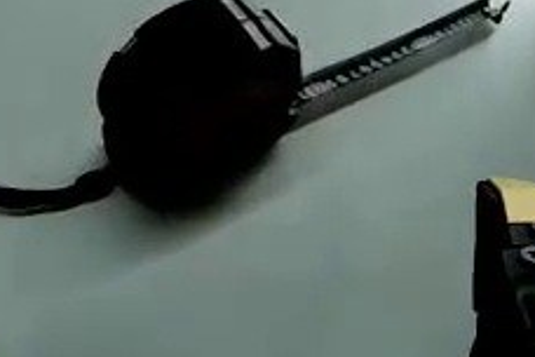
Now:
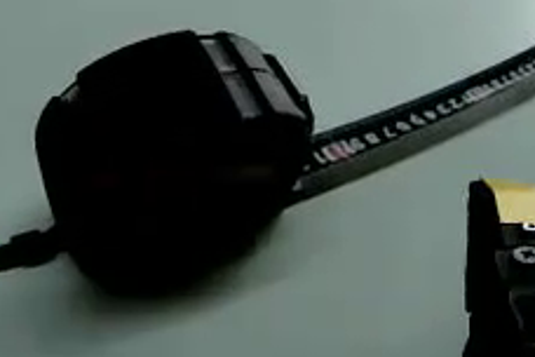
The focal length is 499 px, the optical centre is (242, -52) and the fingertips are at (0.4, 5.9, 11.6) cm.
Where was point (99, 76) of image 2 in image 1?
[151, 30]
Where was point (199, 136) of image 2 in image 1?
[231, 64]
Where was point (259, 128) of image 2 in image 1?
[270, 55]
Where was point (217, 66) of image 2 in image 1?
[235, 16]
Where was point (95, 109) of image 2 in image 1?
[147, 58]
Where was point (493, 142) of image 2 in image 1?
[442, 81]
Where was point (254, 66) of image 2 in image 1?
[259, 15]
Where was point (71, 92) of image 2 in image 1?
[130, 46]
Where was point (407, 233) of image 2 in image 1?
[375, 156]
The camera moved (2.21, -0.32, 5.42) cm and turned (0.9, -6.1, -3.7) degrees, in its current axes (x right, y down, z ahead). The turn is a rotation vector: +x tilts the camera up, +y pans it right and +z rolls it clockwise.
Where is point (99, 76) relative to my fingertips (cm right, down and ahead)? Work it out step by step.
Match in image 1: (151, 30)
Lens distortion: small
With the camera's turn undone = (151, 30) rotated by (-0.9, 6.1, 3.7) degrees = (200, 33)
Shift in x = 200 - 99 = 101 px
Pixels from centre = 200 - 242 = -42 px
Depth = (focal length * move right - pixels from centre * move ahead) / shift = (499 * 2.21 - (-42) * 5.42) / 101 = (1102.79 - (-227.64)) / 101 = 1330.43 / 101 = 13.2 cm
Right of the camera ≈ -4.0 cm
Down from the camera ≈ 3.6 cm
From the fingertips = (right, down, depth) - fingertips = (-4.0, 3.6, 13.2) - (0.4, 5.9, 11.6) = (-4.4, -2.3, 1.6) cm
Between the fingers? no
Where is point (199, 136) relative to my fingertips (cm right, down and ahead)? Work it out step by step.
Match in image 1: (231, 64)
Lens distortion: small
With the camera's turn undone = (231, 64) rotated by (-0.9, 6.1, 3.7) degrees = (276, 73)
Shift in x = 276 - 199 = 77 px
Pixels from centre = 276 - 242 = 34 px
Depth = (focal length * move right - pixels from centre * move ahead) / shift = (499 * 2.21 - 34 * 5.42) / 77 = (1102.79 - 184.28) / 77 = 918.51 / 77 = 11.9 cm
Right of the camera ≈ -1.1 cm
Down from the camera ≈ 4.7 cm
From the fingertips = (right, down, depth) - fingertips = (-1.1, 4.7, 11.9) - (0.4, 5.9, 11.6) = (-1.5, -1.2, 0.3) cm
Between the fingers? maybe
